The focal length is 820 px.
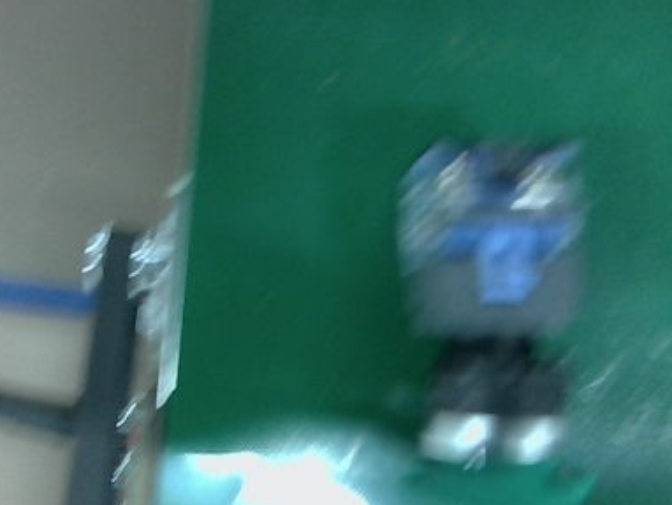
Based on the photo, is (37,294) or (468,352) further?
(37,294)

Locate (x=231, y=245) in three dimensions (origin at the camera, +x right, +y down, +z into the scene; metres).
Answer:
(-0.031, -0.002, 0.242)

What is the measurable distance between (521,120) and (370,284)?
6.2 centimetres

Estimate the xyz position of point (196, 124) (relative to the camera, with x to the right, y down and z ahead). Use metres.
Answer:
(-0.042, -0.039, 0.245)

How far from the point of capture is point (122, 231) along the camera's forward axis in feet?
0.90

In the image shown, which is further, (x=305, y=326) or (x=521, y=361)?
(x=305, y=326)

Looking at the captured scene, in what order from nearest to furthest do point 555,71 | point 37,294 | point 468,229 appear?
point 468,229
point 555,71
point 37,294

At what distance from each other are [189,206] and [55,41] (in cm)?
8.0

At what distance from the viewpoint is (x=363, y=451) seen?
24.2 cm

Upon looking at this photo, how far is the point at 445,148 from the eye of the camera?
0.22m

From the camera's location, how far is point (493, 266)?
0.699 feet

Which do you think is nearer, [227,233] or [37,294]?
[227,233]

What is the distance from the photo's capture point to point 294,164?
9.42 inches

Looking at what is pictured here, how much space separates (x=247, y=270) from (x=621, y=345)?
0.355 ft

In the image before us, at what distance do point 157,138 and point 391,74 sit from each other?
8.6cm

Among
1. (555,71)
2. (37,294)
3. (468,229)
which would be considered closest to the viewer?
(468,229)

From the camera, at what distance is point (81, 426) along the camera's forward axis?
27.2 cm

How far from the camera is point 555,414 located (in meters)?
0.22

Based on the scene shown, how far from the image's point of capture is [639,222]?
0.764 ft

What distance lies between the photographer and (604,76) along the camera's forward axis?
0.23 metres

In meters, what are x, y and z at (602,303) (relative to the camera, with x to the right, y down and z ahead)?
(0.074, 0.014, 0.232)

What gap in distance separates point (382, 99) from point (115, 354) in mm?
123
